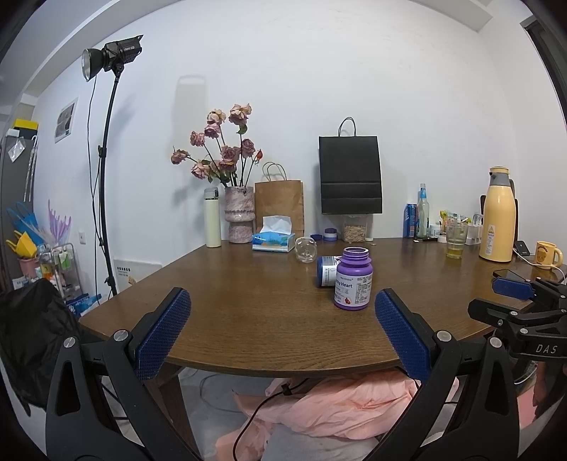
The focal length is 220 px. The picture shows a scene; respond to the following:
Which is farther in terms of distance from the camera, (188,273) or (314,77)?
(314,77)

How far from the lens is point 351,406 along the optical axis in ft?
0.754

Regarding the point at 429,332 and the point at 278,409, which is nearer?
the point at 429,332

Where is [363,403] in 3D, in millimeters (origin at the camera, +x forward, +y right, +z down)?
(228, 123, 267)

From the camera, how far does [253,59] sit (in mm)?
853

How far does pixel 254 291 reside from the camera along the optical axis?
0.482 meters

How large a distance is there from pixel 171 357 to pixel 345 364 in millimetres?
246

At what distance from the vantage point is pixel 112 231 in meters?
1.046

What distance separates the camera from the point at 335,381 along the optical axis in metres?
0.270

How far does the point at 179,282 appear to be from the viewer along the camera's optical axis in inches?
20.18

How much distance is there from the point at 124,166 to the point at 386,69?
5.005 ft

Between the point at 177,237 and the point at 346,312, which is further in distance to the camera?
the point at 177,237

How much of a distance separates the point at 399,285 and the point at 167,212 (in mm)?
1053

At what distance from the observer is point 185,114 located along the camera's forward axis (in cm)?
91.8

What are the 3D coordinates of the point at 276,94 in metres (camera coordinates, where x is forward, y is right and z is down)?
(0.885, -0.025, -0.613)

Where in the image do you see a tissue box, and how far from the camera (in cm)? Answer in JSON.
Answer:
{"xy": [273, 241], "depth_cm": 75.2}

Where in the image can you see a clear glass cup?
(306, 250)

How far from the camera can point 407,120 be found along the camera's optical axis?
2.835 feet

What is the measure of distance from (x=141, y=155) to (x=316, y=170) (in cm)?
92.9

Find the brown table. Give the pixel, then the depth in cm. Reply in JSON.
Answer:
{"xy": [248, 305], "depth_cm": 41.5}
